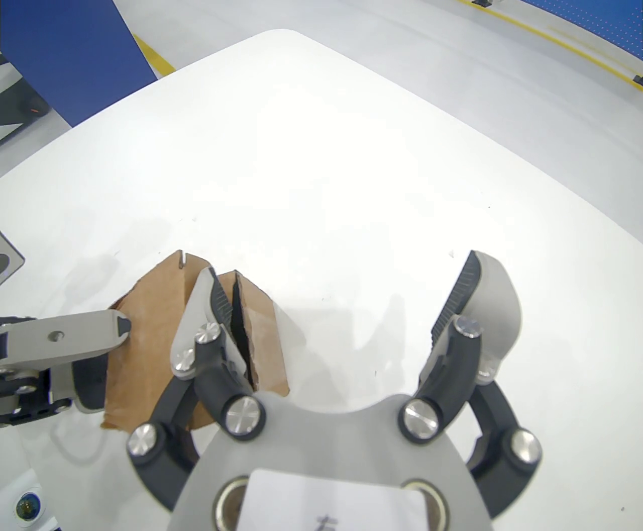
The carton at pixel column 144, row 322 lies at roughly 4.6 inches from the camera.
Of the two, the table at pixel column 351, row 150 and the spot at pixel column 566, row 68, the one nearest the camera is the table at pixel column 351, row 150.
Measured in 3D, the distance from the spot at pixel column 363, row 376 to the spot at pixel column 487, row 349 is 5.8 inches.
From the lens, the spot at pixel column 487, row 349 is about 2.9 inches away.
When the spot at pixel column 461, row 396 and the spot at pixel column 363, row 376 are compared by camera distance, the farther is the spot at pixel column 363, row 376.
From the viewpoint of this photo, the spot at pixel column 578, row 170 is 46.4 inches away.
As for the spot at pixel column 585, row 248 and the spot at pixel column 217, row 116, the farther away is the spot at pixel column 217, row 116.
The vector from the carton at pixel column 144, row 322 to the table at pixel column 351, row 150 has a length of 11.3 inches.
